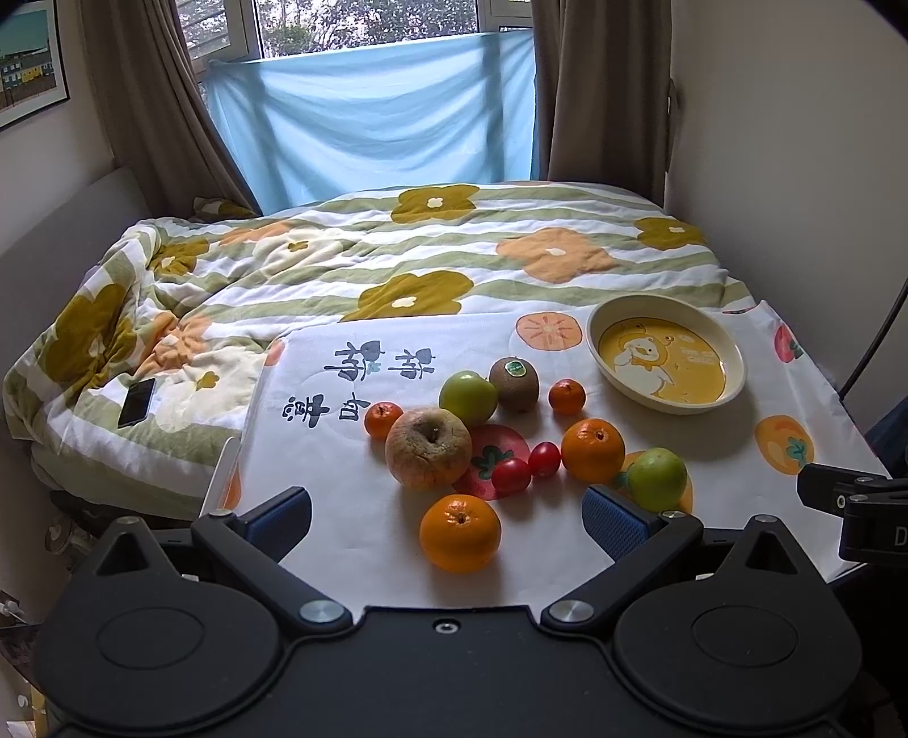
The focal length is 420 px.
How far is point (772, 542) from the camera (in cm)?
7.4
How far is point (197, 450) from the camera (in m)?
0.649
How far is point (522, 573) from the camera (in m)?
0.305
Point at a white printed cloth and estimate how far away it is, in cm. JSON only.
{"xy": [352, 511], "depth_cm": 35.4}
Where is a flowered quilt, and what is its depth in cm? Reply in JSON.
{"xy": [396, 255], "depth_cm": 104.9}
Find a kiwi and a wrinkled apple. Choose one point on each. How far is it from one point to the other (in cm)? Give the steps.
Kiwi: at (513, 383), depth: about 40.2 cm
Wrinkled apple: at (429, 448), depth: about 32.8 cm
Difference in the image plane: about 9.4 cm
Depth difference = 40.2 - 32.8 = 7.4 cm
Straight-line distance = sqrt(difference in the image plane^2 + depth difference^2) = sqrt(9.4^2 + 7.4^2) = 12.0 cm
